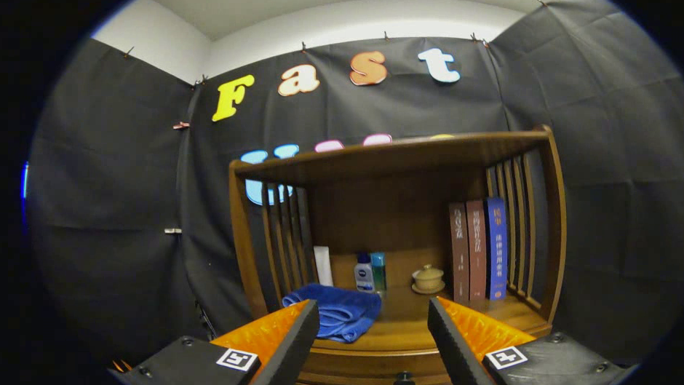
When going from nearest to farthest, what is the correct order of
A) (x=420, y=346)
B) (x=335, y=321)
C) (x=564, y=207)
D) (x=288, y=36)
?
(x=564, y=207) → (x=420, y=346) → (x=335, y=321) → (x=288, y=36)

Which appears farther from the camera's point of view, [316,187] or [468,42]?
[468,42]

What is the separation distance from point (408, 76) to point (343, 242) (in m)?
0.972

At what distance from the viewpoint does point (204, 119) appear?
1226 mm

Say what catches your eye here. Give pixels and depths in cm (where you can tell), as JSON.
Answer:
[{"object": "dark knob", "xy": [404, 380]}, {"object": "countertop", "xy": [412, 330], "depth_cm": 36.8}, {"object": "wooden cabinet", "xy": [405, 239], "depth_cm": 64.5}]

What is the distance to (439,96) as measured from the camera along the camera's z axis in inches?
38.92

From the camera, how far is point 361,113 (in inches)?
41.14

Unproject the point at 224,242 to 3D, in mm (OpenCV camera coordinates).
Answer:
(-621, 285, 1112)

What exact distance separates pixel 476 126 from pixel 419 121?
275mm

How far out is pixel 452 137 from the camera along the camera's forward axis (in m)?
0.309

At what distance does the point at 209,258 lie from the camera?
3.645ft

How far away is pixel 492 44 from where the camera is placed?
97.5 centimetres

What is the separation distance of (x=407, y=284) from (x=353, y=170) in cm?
41.1

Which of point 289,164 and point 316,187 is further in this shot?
point 316,187

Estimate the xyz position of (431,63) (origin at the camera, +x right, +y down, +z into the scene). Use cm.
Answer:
(44.2, -80.2, 103.2)

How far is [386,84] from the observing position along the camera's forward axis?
41.42 inches

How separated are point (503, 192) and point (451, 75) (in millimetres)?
890

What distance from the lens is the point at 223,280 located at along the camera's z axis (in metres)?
1.108
